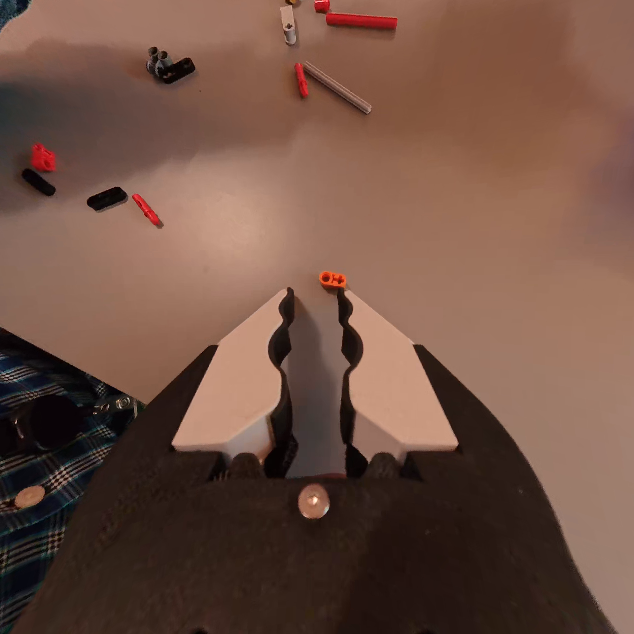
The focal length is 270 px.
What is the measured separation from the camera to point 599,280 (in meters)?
0.15

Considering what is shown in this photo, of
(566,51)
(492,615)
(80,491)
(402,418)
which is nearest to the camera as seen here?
(492,615)

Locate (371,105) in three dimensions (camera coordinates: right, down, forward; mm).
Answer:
(36, -137, 173)

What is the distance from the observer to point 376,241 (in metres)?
0.16

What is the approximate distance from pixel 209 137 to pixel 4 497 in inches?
8.85

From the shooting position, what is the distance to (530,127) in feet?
0.54

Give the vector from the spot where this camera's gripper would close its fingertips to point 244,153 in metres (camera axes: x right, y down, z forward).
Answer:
(-0.047, -0.091, 0.020)

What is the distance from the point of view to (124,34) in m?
0.19

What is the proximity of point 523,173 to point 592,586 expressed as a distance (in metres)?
0.22

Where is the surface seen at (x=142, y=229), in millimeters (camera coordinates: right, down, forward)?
(-111, -55, 169)

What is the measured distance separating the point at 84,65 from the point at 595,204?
0.35 metres

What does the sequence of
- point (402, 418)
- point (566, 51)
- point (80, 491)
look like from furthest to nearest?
point (566, 51)
point (80, 491)
point (402, 418)

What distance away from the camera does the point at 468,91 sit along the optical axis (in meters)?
0.17

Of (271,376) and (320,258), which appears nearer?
(271,376)

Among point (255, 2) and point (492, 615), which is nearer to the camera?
point (492, 615)

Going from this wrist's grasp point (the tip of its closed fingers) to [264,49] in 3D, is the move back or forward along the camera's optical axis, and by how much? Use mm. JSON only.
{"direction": "forward", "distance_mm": 31}

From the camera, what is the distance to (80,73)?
0.19 meters

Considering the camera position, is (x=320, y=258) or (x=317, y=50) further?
(x=317, y=50)

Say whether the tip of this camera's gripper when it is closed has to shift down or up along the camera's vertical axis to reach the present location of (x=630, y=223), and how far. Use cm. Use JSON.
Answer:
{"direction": "up", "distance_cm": 3.9}

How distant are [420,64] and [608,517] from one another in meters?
0.28

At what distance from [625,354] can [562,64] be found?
18.3cm

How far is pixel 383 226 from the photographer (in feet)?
0.53

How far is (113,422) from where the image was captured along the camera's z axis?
0.613 ft

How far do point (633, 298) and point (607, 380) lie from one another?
0.160 ft

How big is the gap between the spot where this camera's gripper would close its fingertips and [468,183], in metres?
0.11

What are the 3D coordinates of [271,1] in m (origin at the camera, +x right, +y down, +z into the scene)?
(-0.032, -0.224, 0.188)

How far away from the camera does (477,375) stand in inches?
5.73
